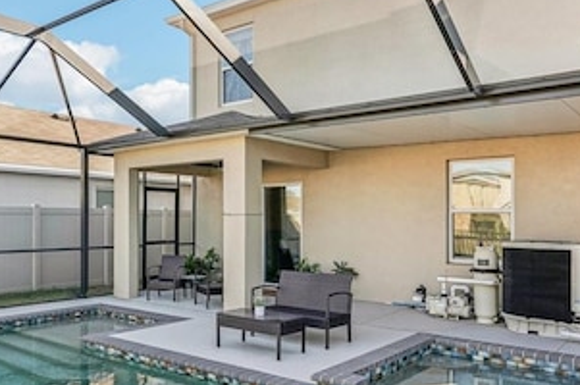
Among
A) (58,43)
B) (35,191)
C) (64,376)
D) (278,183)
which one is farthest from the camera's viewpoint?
(35,191)

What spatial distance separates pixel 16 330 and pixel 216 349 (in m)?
4.01

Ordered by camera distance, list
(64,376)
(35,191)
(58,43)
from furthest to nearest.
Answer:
(35,191)
(58,43)
(64,376)

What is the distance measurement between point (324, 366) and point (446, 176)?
4911mm

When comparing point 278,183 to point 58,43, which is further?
point 278,183

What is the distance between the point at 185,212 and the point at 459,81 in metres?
8.85

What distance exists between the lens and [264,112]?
10.7 m

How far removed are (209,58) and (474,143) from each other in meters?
5.30

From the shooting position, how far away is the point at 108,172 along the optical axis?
16.6m

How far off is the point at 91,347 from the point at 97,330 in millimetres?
1720

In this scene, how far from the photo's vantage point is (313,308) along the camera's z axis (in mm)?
7634

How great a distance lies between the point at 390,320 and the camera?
29.3 ft

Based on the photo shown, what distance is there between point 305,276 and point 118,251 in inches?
201

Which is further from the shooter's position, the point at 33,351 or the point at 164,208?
the point at 164,208

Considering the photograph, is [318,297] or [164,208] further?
[164,208]

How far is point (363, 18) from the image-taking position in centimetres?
1002

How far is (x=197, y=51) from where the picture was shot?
1206 centimetres

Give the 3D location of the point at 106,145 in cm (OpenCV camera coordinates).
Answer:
(-347, -88, 1080)

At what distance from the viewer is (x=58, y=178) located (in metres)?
15.6

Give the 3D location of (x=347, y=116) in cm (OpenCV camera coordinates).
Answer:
(71, -98, 802)

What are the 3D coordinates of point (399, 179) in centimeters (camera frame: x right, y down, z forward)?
(181, -19, 1053)

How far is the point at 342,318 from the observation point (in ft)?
24.0

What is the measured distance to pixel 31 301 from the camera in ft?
36.3
